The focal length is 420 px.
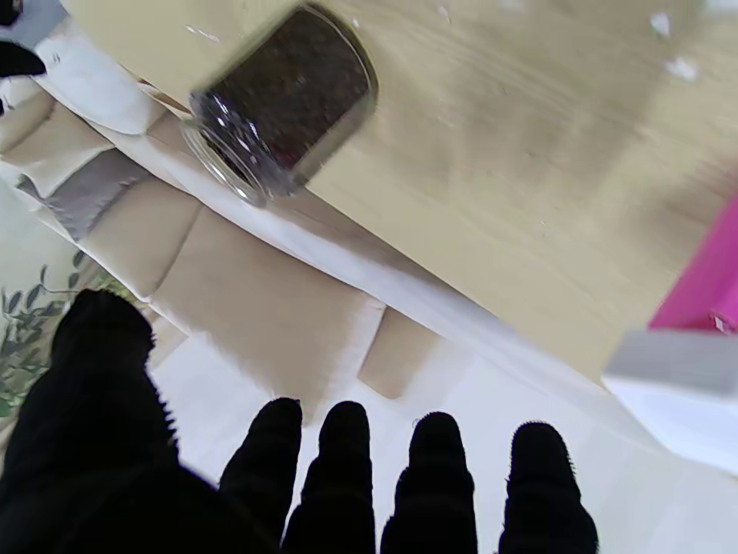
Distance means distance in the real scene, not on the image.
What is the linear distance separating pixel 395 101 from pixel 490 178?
0.346 ft

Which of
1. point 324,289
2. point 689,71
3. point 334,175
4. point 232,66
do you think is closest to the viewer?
point 689,71

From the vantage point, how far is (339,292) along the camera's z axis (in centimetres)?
65.9

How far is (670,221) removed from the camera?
0.296 m

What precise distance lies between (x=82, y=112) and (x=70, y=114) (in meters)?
0.039

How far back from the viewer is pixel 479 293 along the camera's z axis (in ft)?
1.840

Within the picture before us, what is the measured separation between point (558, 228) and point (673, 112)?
0.464 ft

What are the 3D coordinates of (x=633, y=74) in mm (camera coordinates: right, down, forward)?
(140, -108, 236)

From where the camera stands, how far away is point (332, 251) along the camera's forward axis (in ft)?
2.278

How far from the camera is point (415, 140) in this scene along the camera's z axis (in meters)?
0.394

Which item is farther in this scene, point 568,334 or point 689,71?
point 568,334

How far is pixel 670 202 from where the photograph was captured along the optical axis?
28.3 cm

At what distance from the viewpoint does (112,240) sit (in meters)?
0.755

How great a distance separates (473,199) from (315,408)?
335mm

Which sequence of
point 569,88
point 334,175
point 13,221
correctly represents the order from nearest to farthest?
point 569,88
point 334,175
point 13,221

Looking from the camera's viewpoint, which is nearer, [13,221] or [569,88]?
[569,88]

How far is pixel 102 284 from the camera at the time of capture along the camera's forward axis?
2.405 feet

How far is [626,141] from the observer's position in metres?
0.271

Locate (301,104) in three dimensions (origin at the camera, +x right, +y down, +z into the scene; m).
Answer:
(-0.051, -0.130, 0.316)

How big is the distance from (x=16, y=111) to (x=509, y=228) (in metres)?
1.089

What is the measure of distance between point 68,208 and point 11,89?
37.4 cm

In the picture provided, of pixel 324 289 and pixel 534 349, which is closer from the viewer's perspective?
pixel 534 349

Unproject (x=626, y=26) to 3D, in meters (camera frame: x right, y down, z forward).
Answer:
(0.128, -0.124, 0.221)
